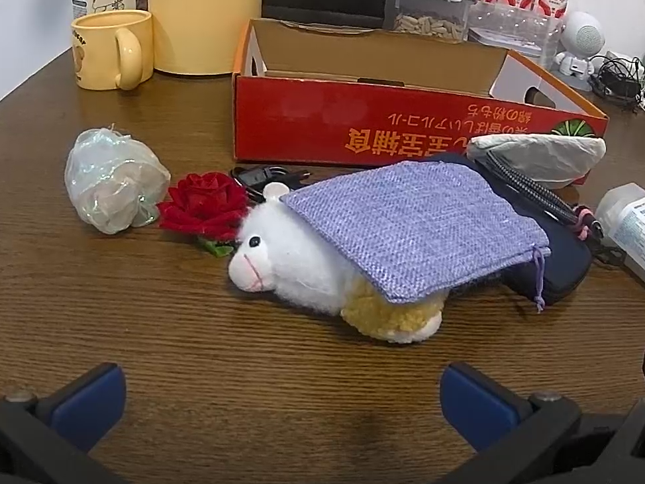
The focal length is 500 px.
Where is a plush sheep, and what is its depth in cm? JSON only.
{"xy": [282, 255], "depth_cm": 24.6}
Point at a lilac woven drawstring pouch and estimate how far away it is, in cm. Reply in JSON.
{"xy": [422, 229], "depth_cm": 22.8}
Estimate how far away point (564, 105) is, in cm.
42.8
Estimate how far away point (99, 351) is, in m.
0.234
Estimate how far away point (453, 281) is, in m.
0.205
